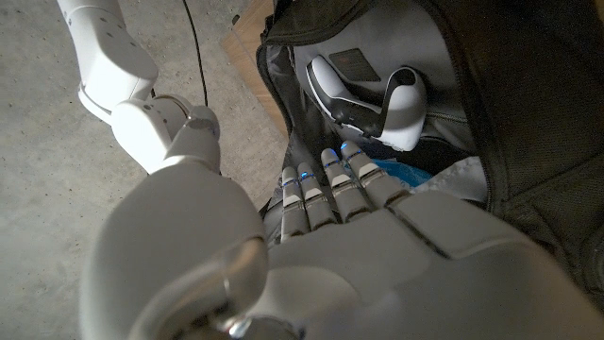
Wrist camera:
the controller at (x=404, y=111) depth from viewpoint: 7.4 inches
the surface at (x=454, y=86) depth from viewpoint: 6.6 inches
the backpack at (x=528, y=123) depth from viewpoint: 4.5 inches
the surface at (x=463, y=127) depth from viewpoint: 7.8 inches
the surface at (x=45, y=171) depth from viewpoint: 28.0 inches
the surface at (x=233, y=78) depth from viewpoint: 33.9 inches
